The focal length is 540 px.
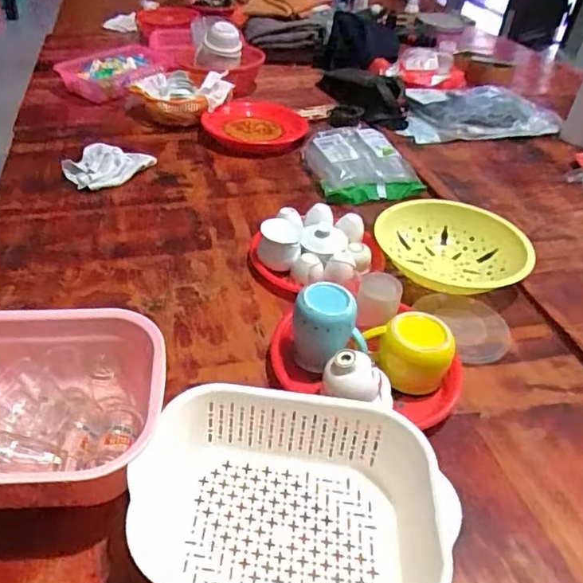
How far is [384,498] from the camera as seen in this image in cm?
62.7

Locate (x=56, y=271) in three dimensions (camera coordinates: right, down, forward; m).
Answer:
(-0.404, -0.034, 0.886)

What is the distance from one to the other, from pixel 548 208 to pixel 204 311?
30.46 inches

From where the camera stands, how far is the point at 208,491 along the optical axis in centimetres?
61.4

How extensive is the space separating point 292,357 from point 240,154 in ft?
2.159

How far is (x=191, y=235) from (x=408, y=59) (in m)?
1.001

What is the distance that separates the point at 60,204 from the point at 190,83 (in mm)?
543

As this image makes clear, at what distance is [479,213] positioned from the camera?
1028 millimetres

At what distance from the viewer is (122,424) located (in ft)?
2.025

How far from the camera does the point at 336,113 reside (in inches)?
53.92

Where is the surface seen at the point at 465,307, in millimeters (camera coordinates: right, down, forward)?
(276, 24, 903)

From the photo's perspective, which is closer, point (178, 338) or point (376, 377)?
point (376, 377)

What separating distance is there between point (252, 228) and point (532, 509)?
0.614m

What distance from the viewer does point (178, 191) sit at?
3.658 ft

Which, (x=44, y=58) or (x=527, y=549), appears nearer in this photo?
(x=527, y=549)

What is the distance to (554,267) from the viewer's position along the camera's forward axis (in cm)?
97.8

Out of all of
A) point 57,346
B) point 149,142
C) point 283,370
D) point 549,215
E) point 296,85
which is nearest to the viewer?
point 57,346

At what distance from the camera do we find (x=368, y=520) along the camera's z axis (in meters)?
0.609

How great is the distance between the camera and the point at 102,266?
908 mm

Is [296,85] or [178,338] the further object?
[296,85]

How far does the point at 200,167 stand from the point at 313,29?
0.792 meters

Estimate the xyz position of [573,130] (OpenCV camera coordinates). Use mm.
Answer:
(691, -402, 1399)

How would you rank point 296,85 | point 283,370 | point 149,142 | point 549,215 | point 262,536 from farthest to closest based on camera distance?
point 296,85 > point 149,142 > point 549,215 > point 283,370 > point 262,536
